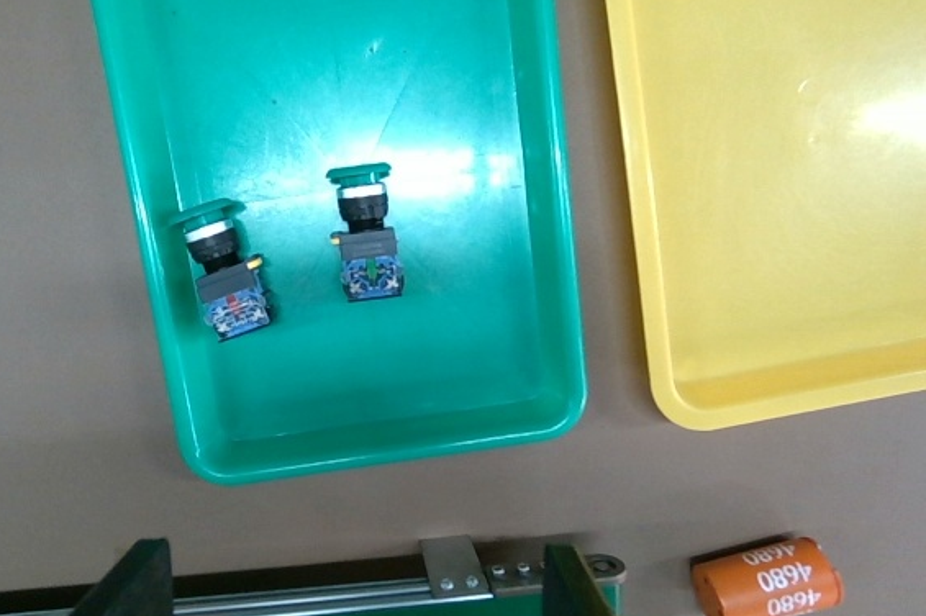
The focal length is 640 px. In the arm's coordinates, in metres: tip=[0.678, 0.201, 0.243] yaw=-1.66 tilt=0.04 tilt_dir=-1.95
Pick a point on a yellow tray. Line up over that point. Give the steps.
Yellow tray: pixel (771, 48)
Spot straight below the gripper: (368, 372)
Offset right in the picture ≈ 0.249 m
Offset up in the picture ≈ 0.200 m
Picture right, in the arm's axes = (cos(yaw), sin(yaw)) = (cos(-1.66), sin(-1.66)) = (-0.089, -0.996)
Picture up, in the arm's axes = (-sin(yaw), cos(yaw)) = (0.996, -0.089)
Move = offset right × picture right + offset up × picture up = 0.249 × (-0.089, -0.996) + 0.200 × (0.996, -0.089) = (0.177, -0.266) m
New position = tip + move = (0.678, 0.201) + (0.177, -0.266) = (0.855, -0.065) m
Length of the move = √(0.177² + (-0.266)²) = 0.320 m
Already lined up (within 0.02 m)? 0.320 ≥ 0.02, so no
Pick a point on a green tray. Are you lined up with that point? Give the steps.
Green tray: pixel (287, 56)
Spot straight below the gripper: (368, 372)
Offset right in the picture ≈ -0.044 m
Offset up in the picture ≈ 0.193 m
Picture right, in the arm's axes = (cos(yaw), sin(yaw)) = (cos(-1.66), sin(-1.66)) = (-0.089, -0.996)
Picture up, in the arm's axes = (-sin(yaw), cos(yaw)) = (0.996, -0.089)
Move = offset right × picture right + offset up × picture up = -0.044 × (-0.089, -0.996) + 0.193 × (0.996, -0.089) = (0.196, 0.027) m
New position = tip + move = (0.678, 0.201) + (0.196, 0.027) = (0.874, 0.228) m
Length of the move = √(0.196² + 0.027²) = 0.198 m
Lined up (within 0.02 m)? 0.198 ≥ 0.02, so no
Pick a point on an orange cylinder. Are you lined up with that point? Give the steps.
Orange cylinder: pixel (779, 580)
Spot straight below the gripper: (368, 372)
Offset right in the picture ≈ 0.266 m
Offset up in the picture ≈ -0.137 m
Picture right, in the arm's axes = (cos(yaw), sin(yaw)) = (cos(-1.66), sin(-1.66)) = (-0.089, -0.996)
Picture up, in the arm's axes = (-sin(yaw), cos(yaw)) = (0.996, -0.089)
Move = offset right × picture right + offset up × picture up = 0.266 × (-0.089, -0.996) + (-0.137) × (0.996, -0.089) = (-0.160, -0.253) m
New position = tip + move = (0.678, 0.201) + (-0.160, -0.253) = (0.518, -0.052) m
Length of the move = √((-0.160)² + (-0.253)²) = 0.299 m
Lined up (within 0.02 m)? 0.299 ≥ 0.02, so no
